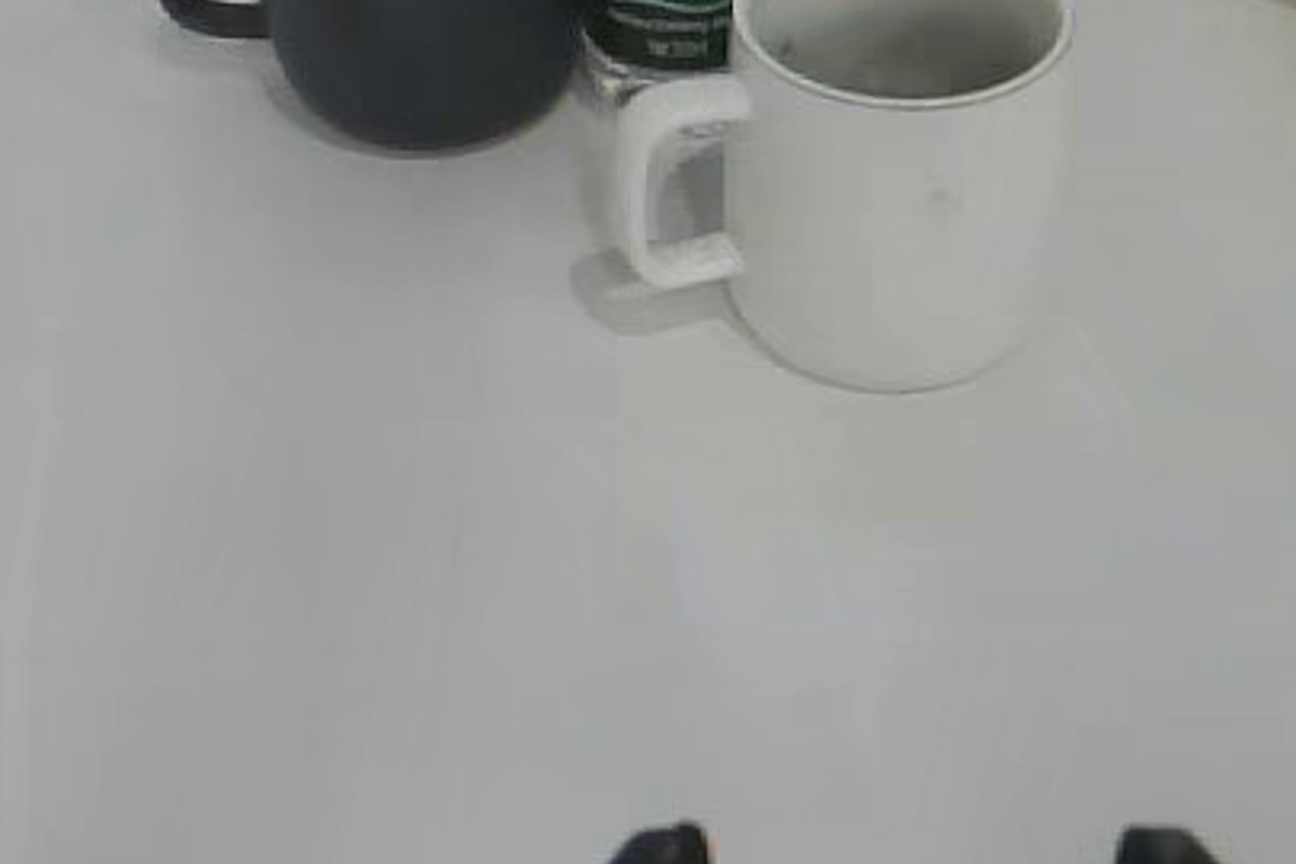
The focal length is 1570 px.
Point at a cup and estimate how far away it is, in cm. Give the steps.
Pixel: (891, 110)
Endpoints: (631, 104), (1059, 187)
Size in pixels = √((1059 - 631)² + (187 - 104)²) = 436 px
Physical size ≈ 10.4 cm
Depth = focal length · physical size / size in pixels = 1570 · 10.4 / 436 = 37.4 cm
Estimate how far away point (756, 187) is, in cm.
38.1
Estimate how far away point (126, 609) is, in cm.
35.3
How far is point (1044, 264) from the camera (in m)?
0.410
